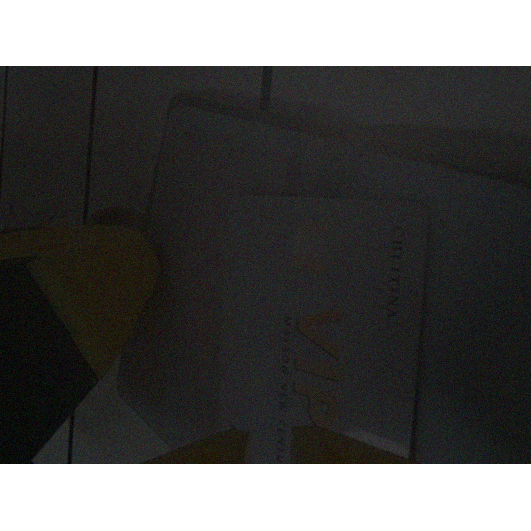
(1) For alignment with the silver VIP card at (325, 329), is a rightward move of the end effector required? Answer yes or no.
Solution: Yes.
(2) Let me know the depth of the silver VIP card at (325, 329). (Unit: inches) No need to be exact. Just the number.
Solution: 5
